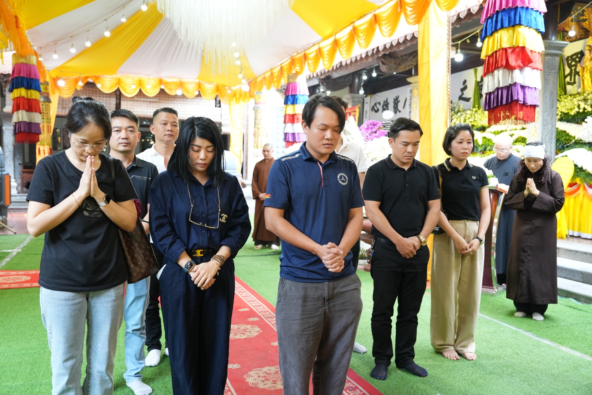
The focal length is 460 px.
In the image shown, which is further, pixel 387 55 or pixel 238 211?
pixel 387 55

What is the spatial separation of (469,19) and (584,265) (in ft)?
10.3

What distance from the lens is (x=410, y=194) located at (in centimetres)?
267

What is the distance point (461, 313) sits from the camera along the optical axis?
10.1 ft

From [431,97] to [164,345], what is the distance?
11.5 ft

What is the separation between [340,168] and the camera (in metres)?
1.92

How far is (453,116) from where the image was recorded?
932cm

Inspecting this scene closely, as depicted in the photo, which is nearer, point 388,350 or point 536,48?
point 388,350

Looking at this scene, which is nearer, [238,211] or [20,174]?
[238,211]

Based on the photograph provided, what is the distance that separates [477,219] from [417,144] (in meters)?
0.78

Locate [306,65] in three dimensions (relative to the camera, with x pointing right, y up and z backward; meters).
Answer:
(0.18, 2.30, -7.99)

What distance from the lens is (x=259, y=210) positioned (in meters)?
6.89

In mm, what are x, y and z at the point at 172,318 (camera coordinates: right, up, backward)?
(-511, -499, -1896)

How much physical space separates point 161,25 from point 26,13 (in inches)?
89.7

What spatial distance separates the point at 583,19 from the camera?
6.91 meters

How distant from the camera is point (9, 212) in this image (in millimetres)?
10586

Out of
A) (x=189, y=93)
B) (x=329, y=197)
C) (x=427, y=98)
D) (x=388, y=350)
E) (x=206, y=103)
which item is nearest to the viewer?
(x=329, y=197)

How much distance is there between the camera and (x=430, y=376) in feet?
9.00

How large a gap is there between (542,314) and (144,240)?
3.49 m

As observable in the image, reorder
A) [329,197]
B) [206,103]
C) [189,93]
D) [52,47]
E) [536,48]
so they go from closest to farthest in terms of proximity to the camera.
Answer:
[329,197] → [536,48] → [52,47] → [189,93] → [206,103]

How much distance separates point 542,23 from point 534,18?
0.39 feet

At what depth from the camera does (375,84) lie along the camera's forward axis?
42.0 feet

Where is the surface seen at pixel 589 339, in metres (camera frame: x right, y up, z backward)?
(2.21, -1.06, -3.46)
